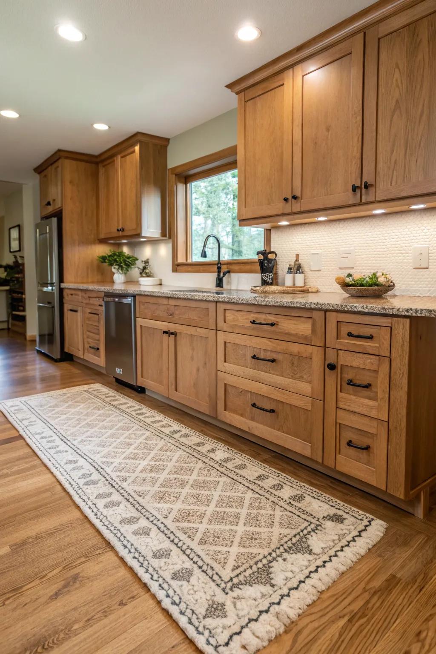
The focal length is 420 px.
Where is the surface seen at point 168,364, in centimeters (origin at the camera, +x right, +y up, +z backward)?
(-36, -27, -301)

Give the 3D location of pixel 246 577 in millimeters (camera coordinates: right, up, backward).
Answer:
(91, -803, -1340)

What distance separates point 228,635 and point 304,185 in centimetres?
214

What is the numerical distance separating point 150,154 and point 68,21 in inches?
70.9

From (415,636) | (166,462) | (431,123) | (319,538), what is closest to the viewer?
(415,636)

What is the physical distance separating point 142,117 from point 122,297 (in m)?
1.57

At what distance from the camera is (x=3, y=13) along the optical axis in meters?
2.18

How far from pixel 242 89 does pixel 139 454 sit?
7.95 ft

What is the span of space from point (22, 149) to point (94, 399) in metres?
3.06

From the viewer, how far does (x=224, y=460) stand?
2.21 meters

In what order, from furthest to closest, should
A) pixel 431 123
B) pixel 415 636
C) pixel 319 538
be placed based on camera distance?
pixel 431 123, pixel 319 538, pixel 415 636

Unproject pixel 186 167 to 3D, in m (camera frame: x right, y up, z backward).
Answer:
(-0.29, 1.48, -3.87)

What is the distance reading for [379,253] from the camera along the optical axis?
7.69ft

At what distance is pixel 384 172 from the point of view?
2.03 m

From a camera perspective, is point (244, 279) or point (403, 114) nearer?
point (403, 114)

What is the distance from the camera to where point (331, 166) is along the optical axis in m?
2.26

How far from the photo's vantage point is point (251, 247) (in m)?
3.35

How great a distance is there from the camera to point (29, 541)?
154 cm

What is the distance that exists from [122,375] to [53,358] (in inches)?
68.9

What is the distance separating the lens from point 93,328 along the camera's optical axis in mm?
4133

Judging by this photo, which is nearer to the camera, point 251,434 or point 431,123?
point 431,123

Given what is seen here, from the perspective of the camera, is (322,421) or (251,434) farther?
(251,434)

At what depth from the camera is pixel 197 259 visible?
13.3 feet
